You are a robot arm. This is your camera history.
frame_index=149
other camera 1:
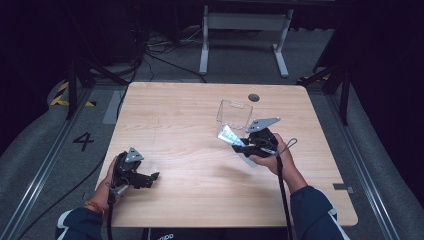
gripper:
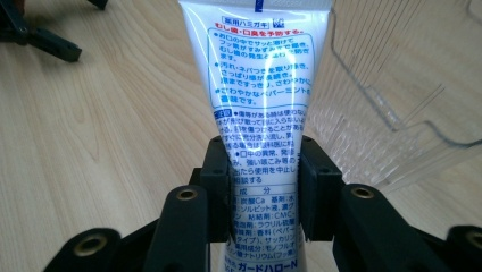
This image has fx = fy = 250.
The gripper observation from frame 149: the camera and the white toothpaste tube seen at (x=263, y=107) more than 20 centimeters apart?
no

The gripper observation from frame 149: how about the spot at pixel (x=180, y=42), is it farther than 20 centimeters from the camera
yes

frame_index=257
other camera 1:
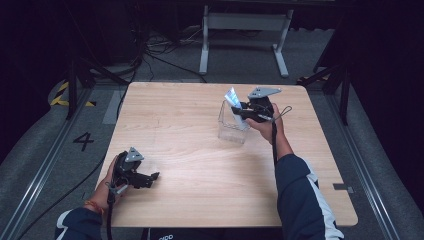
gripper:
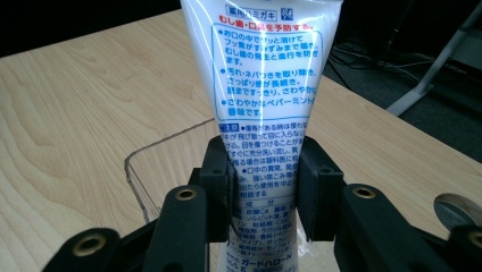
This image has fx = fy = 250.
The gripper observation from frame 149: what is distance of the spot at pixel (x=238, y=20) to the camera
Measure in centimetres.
8.1 centimeters

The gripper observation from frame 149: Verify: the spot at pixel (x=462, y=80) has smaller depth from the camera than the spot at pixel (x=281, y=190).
no

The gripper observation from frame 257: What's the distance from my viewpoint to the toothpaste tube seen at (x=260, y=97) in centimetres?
7.9 centimeters

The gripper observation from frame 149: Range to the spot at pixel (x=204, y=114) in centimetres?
23.6 centimeters

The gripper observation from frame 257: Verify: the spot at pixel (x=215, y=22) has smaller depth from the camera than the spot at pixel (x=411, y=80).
yes

